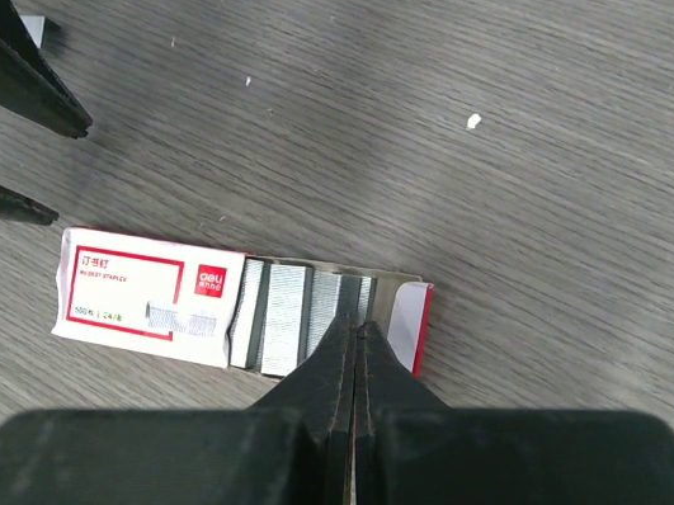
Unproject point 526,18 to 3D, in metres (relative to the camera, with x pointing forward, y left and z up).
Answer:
(0.159, -0.061, 0.076)

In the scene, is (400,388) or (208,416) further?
(400,388)

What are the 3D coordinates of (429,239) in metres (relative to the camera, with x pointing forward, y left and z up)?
(0.160, -0.030, 0.004)

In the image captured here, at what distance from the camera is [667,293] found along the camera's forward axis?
14.2 centimetres

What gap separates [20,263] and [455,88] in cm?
17.5

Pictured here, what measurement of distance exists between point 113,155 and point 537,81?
6.01 inches

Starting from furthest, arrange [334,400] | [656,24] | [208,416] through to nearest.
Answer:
[656,24] > [334,400] > [208,416]

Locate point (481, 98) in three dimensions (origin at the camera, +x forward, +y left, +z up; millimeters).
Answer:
(160, -47, 50)

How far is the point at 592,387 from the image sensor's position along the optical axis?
145mm

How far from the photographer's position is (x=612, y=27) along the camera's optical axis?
0.152m

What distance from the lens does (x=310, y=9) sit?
17.7cm

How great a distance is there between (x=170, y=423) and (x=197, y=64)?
176mm

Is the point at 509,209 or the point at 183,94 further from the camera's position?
the point at 183,94

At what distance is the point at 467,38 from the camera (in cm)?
16.3

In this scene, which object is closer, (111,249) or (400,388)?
(400,388)

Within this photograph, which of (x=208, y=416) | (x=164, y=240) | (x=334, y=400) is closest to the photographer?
(x=208, y=416)

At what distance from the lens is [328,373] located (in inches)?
3.90

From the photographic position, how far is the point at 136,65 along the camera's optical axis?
0.630 ft

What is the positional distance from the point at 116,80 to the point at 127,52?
0.011 meters

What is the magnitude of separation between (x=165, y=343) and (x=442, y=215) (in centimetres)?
10.0

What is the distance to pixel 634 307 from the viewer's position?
0.144 meters

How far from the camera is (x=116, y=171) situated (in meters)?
0.191

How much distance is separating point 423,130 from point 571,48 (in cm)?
5.3
